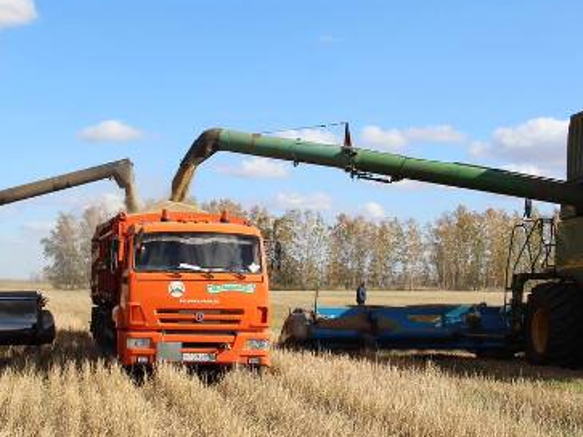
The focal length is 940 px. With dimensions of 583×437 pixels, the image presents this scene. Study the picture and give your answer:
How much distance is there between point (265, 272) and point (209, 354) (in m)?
1.48

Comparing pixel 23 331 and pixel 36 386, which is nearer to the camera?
pixel 36 386

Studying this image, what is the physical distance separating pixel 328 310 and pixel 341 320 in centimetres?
44

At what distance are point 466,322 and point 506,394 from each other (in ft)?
18.9

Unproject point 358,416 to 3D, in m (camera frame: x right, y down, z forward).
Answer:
(0.59, 1.75, 8.32)

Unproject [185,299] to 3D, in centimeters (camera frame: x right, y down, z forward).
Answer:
(-132, 101, 1158)

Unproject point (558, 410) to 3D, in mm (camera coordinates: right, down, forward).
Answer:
(2473, 1787, 8916)

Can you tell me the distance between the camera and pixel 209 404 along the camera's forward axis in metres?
8.67

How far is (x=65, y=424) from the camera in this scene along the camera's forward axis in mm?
7480

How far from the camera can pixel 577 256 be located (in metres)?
14.6

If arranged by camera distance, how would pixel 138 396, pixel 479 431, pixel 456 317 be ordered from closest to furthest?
pixel 479 431 < pixel 138 396 < pixel 456 317

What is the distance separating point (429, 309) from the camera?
1610 centimetres

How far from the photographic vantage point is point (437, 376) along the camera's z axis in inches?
457

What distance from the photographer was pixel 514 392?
10281 millimetres

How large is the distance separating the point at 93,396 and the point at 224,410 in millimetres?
1327

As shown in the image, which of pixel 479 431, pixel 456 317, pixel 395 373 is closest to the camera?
pixel 479 431

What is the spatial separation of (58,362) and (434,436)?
6.96 metres

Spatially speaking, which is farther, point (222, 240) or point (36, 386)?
point (222, 240)

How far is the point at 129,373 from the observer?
11.9m

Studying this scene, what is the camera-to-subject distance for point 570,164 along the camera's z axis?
14.7 m

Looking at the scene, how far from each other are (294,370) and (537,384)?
289 cm

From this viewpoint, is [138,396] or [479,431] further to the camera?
[138,396]

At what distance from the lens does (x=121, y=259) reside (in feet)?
41.4
